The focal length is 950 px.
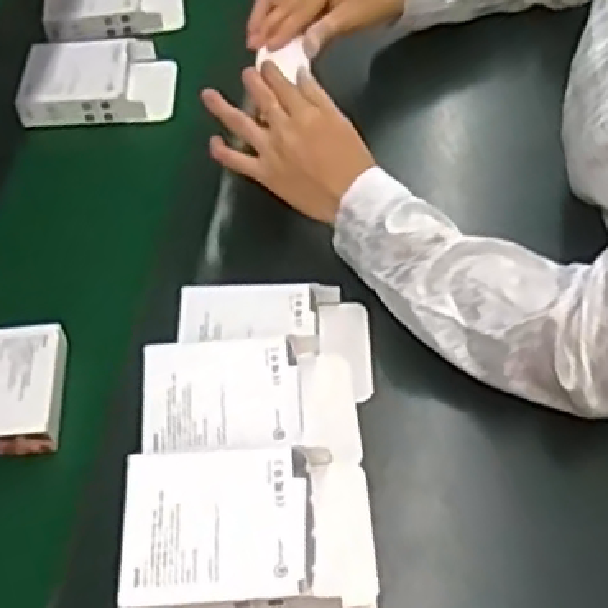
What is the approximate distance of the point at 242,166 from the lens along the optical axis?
2.356 feet

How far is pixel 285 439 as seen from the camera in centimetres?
59.7

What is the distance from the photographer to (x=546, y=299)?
625 mm

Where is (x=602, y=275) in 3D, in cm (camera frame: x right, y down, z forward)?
(19.0, -1.8, 60.5)

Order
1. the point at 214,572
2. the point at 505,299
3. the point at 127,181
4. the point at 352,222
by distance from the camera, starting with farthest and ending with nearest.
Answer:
the point at 127,181 → the point at 352,222 → the point at 505,299 → the point at 214,572

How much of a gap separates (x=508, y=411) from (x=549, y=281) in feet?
0.316

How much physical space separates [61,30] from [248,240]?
34.1cm

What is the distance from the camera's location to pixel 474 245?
66.8cm

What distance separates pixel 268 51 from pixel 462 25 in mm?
256

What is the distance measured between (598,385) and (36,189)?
517 mm

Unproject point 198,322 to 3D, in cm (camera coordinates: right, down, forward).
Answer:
(-7.7, 1.4, 69.3)

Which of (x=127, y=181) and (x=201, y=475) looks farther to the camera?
(x=127, y=181)

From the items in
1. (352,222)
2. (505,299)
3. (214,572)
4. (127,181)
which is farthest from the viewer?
(127,181)

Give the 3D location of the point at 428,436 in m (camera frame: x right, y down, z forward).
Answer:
(0.086, 0.091, 0.664)

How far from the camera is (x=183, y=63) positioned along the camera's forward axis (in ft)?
3.066

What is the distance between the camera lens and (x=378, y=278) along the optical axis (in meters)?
0.691

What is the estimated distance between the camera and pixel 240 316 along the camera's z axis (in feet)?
2.282

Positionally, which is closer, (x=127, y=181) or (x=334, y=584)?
(x=334, y=584)

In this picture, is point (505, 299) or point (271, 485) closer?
point (271, 485)

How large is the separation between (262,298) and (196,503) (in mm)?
205

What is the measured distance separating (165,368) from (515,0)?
1.699ft

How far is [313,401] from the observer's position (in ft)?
2.045

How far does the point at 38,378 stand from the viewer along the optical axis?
26.76 inches
